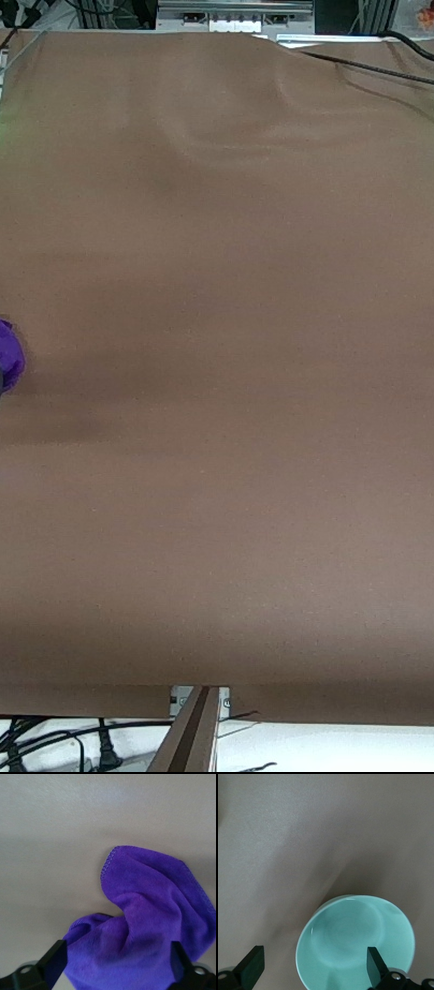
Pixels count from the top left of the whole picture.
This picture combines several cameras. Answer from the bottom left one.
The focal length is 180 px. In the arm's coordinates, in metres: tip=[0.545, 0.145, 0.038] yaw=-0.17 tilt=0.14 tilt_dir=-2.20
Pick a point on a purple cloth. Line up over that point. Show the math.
Purple cloth: at (154, 906)
Going straight down, the gripper lands at: (121, 938)
Offset right in the picture: about 0.032 m
Offset up in the picture: about 0.031 m
Picture right, in the arm's axes = (cos(yaw), sin(yaw)) = (cos(-0.17), sin(-0.17)) = (0.986, -0.169)
Picture up, in the arm's axes = (-sin(yaw), cos(yaw)) = (0.169, 0.986)
Move = offset right * picture right + offset up * picture up = 0.032 * (0.986, -0.169) + 0.031 * (0.169, 0.986) = (0.037, 0.025) m
New position = tip + move = (0.545, 0.145) + (0.037, 0.025) = (0.582, 0.170) m
Distance to move = sqrt(0.037^2 + 0.025^2) = 0.045 m
Lined up before moving (within 0.02 m)? 0.045 >= 0.02, so no
